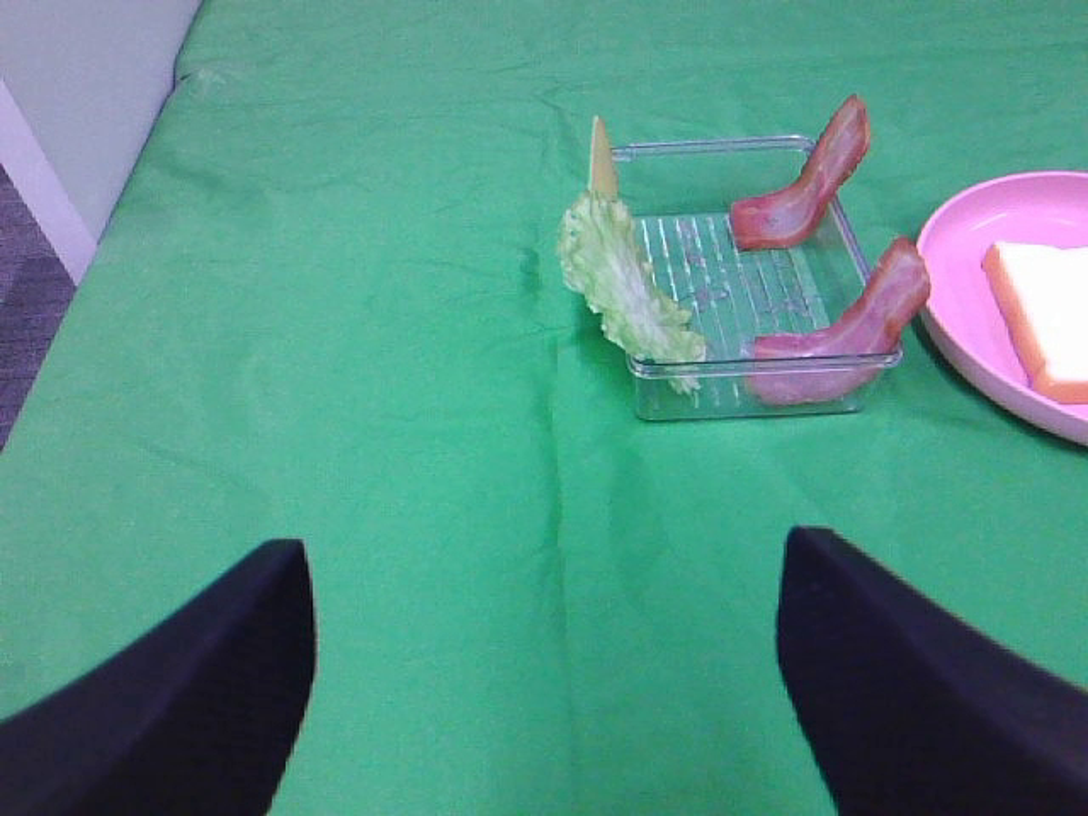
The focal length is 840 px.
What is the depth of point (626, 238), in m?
0.461
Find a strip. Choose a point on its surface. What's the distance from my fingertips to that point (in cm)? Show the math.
Where the fingertips would meet: at (539, 591), depth ~ 12.1 cm
Strip: at (776, 220), depth ~ 54.1 cm
Forward = object depth - fingertip depth = 54.1 - 12.1 = 42.0 cm
Right of the fingertips ~ 15.2 cm
Down from the fingertips ~ -12.9 cm
Distance = sqrt(forward**2 + right**2 + down**2) = sqrt(42.0**2 + 15.2**2 + (-12.9)**2) = 46.5 cm
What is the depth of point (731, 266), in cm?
52.7
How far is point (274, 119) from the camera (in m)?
0.653
